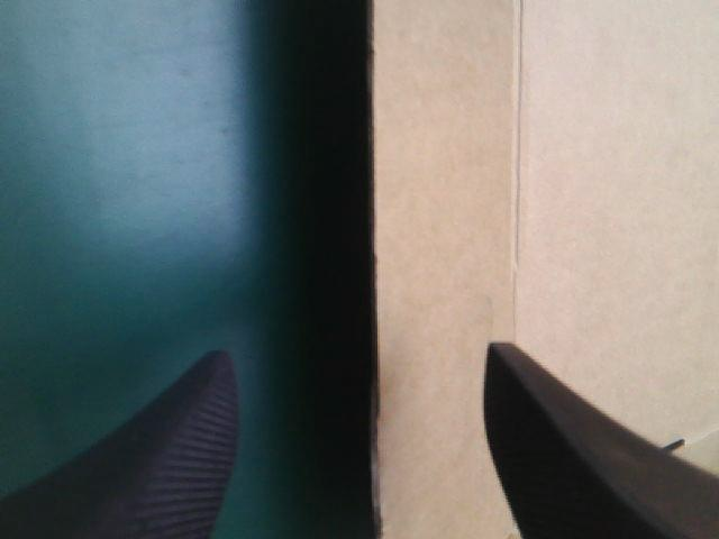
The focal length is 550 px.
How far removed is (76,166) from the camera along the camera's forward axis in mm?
142

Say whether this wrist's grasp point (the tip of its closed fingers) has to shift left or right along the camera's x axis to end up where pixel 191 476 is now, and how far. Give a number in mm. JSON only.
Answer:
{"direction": "left", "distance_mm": 28}

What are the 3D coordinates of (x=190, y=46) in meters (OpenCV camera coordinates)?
(-0.045, -0.053, 0.151)

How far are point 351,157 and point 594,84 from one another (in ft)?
0.361

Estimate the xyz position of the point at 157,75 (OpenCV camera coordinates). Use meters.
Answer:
(-0.052, -0.044, 0.148)

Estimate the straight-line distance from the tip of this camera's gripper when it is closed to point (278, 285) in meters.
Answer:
0.059

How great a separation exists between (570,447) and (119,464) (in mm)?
62

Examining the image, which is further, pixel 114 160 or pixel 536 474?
pixel 114 160

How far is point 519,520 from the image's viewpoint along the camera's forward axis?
10.1 cm

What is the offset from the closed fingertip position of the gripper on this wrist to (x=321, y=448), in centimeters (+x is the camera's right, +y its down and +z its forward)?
(-1.3, 3.7, 6.5)

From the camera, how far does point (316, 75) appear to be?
169 millimetres

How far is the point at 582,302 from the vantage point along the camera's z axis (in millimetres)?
233

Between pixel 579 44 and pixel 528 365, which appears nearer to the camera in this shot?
pixel 528 365

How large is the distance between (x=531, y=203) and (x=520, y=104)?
0.122 feet

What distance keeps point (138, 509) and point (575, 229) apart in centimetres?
19.8

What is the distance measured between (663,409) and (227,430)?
0.241 m

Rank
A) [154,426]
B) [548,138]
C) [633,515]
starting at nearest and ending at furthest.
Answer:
[633,515] < [154,426] < [548,138]

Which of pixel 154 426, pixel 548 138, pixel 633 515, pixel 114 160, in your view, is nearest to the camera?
pixel 633 515

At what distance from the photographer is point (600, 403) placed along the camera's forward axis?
0.248 meters

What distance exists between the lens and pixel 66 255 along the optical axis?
0.468ft

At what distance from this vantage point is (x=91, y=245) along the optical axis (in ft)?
0.476

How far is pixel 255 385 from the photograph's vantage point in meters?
0.171

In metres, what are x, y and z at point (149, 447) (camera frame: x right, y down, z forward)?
(-0.029, 0.029, 0.079)

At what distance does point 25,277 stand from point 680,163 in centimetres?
25.8

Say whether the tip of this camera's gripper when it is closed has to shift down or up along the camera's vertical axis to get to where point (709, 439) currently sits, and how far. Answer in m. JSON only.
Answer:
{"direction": "down", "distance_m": 0.072}

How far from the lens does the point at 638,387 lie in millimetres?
259

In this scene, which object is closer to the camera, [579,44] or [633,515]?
[633,515]
